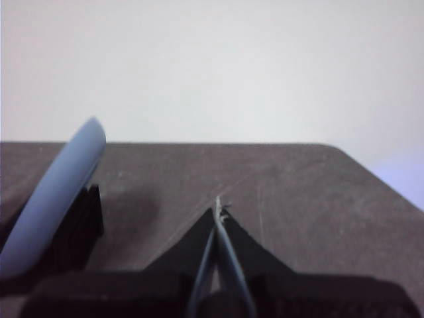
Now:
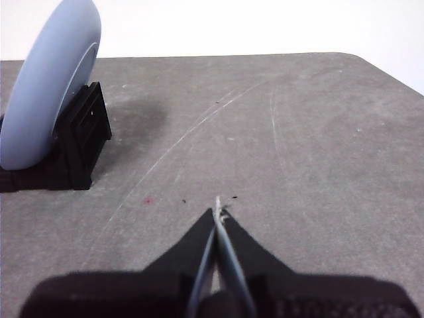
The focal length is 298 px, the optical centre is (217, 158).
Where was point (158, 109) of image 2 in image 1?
[151, 202]
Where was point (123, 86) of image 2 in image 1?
[119, 174]
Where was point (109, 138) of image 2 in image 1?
[101, 236]
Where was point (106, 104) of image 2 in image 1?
[102, 196]
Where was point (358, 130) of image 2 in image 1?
[341, 232]
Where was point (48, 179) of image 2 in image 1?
hidden
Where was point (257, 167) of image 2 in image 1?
hidden
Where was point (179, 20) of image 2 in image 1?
[176, 112]
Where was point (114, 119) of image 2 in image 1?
[108, 213]
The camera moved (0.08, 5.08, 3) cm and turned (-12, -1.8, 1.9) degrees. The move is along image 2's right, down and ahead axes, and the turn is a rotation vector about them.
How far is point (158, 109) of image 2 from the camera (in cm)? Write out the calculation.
In image 1: (151, 202)
Lens distortion: small
Without the rotation = (151, 202) rotated by (12, 1.8, -1.9) degrees = (162, 141)
Disparity in y = 141 - 109 = 32 px
Pixels from centre = 141 - 158 = -17 px
Depth = (focal length * move down - pixels from centre * move ahead) / disparity = (298 * 5.08 - (-17) * 3) / 32 = (1513.84 - (-51)) / 32 = 1564.84 / 32 = 48.9 cm
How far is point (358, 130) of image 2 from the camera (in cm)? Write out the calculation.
In image 1: (341, 232)
Lens distortion: small
Without the rotation = (341, 232) rotated by (12, 1.8, -1.9) degrees = (350, 164)
Disparity in y = 164 - 130 = 34 px
Pixels from centre = 164 - 158 = 6 px
Depth = (focal length * move down - pixels from centre * move ahead) / disparity = (298 * 5.08 - 6 * 3) / 34 = (1513.84 - 18) / 34 = 1495.84 / 34 = 44.0 cm
